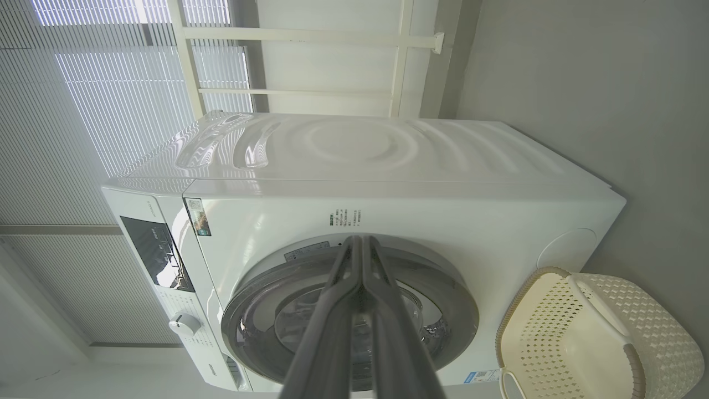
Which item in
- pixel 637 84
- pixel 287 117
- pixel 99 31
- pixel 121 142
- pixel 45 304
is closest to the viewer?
pixel 637 84

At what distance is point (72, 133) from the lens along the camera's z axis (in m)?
1.304

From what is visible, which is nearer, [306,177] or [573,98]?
[306,177]

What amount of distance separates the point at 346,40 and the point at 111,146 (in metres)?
1.275

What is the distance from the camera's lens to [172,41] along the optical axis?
1129 mm

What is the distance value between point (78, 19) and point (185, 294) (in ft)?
4.587

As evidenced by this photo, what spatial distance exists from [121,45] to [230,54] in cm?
47.3

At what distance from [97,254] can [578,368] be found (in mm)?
2378

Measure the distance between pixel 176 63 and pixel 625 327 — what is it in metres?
1.624

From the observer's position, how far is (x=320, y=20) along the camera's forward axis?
1077mm

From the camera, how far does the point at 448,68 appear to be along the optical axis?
101.5 cm

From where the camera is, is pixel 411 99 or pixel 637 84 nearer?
pixel 637 84

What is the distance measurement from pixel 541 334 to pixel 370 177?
0.512 metres

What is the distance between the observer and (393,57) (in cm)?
115.2

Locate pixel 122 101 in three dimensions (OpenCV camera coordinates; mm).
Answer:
(-1072, -561, 1245)

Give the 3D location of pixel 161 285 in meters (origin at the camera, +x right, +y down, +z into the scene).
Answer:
(-0.348, 0.118, 0.495)

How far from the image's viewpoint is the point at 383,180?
1.429 feet

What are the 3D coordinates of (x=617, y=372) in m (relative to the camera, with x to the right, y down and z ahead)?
(0.475, 0.270, 0.454)

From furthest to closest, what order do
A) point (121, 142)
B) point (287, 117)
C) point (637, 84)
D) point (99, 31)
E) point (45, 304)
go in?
1. point (45, 304)
2. point (121, 142)
3. point (99, 31)
4. point (287, 117)
5. point (637, 84)

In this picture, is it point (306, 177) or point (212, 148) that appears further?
point (212, 148)

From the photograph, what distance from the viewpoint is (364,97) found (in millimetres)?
1251

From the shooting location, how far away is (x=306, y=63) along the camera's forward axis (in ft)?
3.832

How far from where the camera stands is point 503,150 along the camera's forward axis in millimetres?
582
